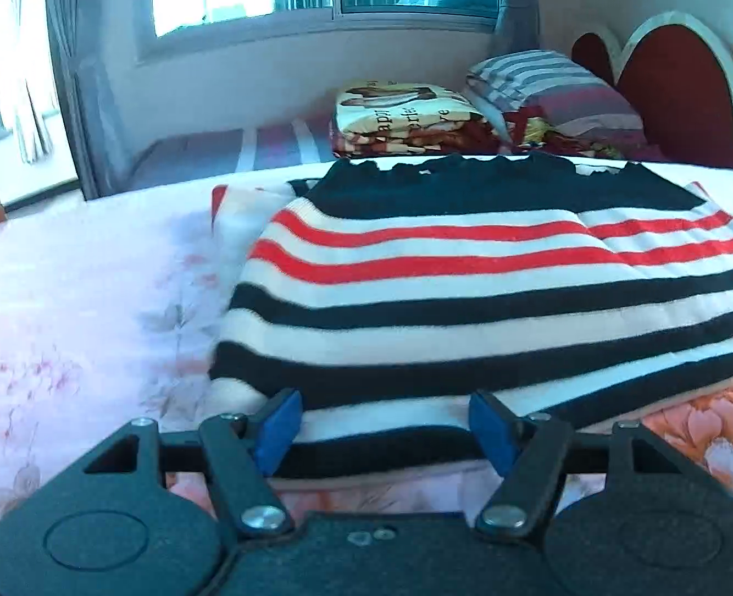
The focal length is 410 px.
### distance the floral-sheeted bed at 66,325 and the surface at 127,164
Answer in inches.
63.5

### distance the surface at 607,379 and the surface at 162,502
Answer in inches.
7.2

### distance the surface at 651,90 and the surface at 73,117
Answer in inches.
92.2

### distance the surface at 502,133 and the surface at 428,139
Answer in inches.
13.0

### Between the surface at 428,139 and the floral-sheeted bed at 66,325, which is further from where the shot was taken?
surface at 428,139

